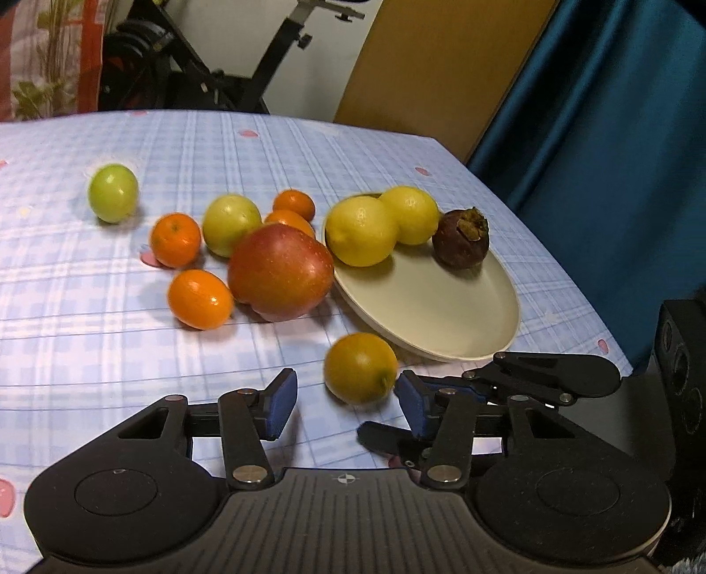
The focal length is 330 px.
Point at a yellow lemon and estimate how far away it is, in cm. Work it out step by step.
Position in the image: (361, 228)
Edges: (338, 202), (382, 260)
Size in the image = sqrt((382 - 338)^2 + (260 - 202)^2) = 73 px
Actual size: about 5.6 cm
Distance from the camera = focal length * actual size / size in the image = 330 * 5.6 / 73 = 25.3 cm
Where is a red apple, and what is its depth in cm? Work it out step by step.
Position in the image: (280, 272)
Edges: (255, 310), (304, 233)
Size in the image = sqrt((304 - 255)^2 + (310 - 233)^2) = 91 px
Actual size: about 5.5 cm
Distance from the camera = focal length * actual size / size in the image = 330 * 5.5 / 91 = 19.9 cm
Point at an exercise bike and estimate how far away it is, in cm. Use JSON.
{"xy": [138, 76], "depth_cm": 74.2}
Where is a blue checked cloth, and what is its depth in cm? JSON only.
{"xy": [94, 345], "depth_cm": 14.8}
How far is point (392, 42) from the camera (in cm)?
50.1
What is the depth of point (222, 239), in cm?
21.4
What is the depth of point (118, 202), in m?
0.19
